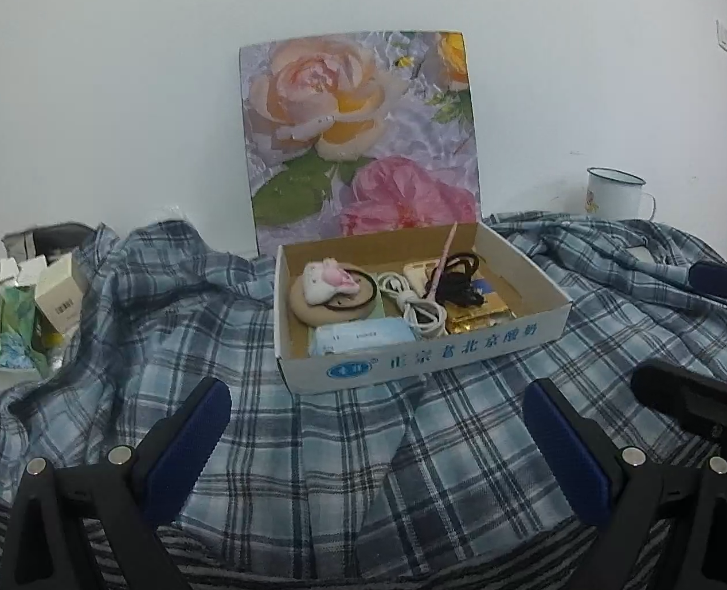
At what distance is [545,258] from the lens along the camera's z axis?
38.5cm

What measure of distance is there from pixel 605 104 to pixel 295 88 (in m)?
0.535

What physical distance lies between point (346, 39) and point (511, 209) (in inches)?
14.55

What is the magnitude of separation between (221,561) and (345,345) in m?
0.171

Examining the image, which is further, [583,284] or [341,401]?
[583,284]

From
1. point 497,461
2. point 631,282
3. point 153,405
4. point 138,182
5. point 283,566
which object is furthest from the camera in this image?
point 138,182

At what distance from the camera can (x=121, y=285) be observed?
0.963 ft

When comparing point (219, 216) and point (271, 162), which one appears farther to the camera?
point (219, 216)

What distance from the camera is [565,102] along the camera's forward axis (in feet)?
1.482

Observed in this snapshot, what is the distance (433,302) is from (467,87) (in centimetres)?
30.1

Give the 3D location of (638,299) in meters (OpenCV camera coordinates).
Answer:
(0.302, 0.009, 0.302)

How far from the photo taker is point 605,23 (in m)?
0.373

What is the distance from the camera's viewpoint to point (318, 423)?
0.731 feet

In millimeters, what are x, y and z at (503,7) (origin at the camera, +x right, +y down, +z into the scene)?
(205, -425, 362)

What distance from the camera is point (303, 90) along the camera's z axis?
375 millimetres

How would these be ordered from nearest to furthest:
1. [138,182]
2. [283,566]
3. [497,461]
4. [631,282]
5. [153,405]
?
[283,566] < [497,461] < [153,405] < [631,282] < [138,182]

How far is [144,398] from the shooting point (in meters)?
0.230

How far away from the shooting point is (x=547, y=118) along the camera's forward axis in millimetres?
463

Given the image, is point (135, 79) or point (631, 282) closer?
point (631, 282)

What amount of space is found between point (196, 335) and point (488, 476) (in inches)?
9.85

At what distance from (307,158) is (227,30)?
0.716 feet

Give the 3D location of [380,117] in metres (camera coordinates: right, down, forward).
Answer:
(0.020, -0.218, 0.393)

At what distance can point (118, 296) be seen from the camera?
0.958ft
